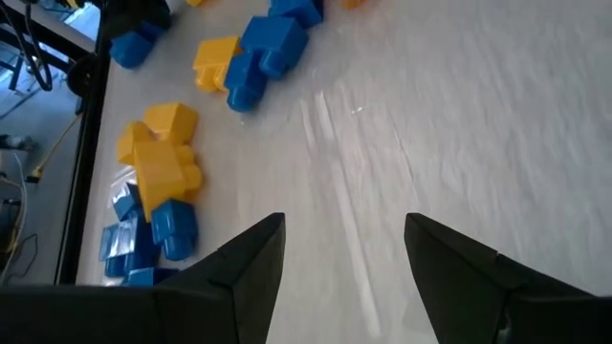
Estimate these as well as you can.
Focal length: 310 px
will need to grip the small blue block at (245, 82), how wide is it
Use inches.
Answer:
1.8 inches.
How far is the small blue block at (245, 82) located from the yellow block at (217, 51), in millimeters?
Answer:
72 millimeters.
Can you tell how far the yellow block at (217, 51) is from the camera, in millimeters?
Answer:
357 millimeters.
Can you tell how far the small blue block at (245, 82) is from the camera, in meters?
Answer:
0.320 meters.
